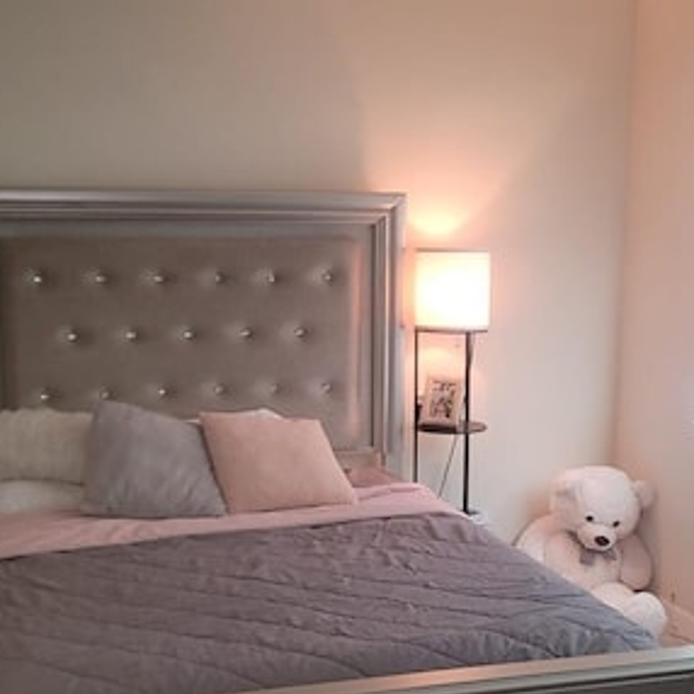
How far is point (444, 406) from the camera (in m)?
4.02
